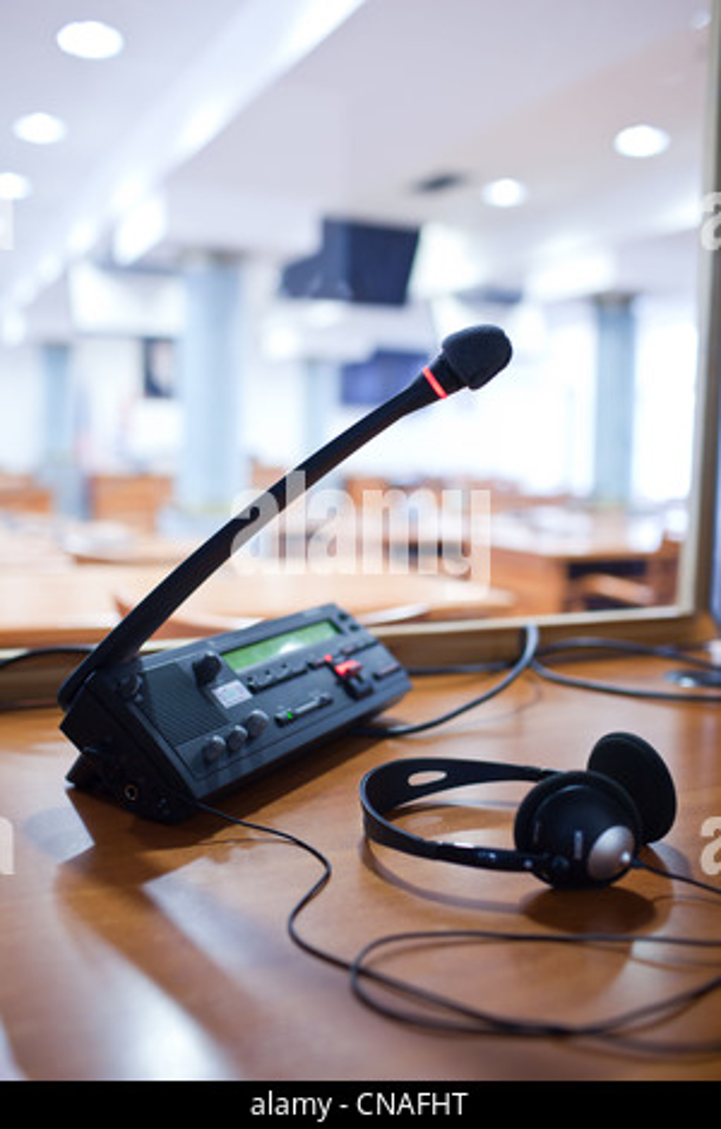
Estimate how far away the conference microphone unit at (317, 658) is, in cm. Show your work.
Opposite edges: (62, 733), (510, 357)
Physical size ≈ 32.9 cm
Size in the image = sqrt((510 - 62)^2 + (733 - 357)^2) = 585 px
Focal length ≈ 990 px
Depth = focal length * physical size / size in the image = 990 * 32.9 / 585 = 55.7 cm
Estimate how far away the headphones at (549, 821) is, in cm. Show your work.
Opposite edges: (366, 835), (677, 797)
Physical size ≈ 15.0 cm
Size in the image = sqrt((677 - 366)^2 + (835 - 797)^2) = 313 px
Depth = focal length * physical size / size in the image = 990 * 15.0 / 313 = 47.4 cm
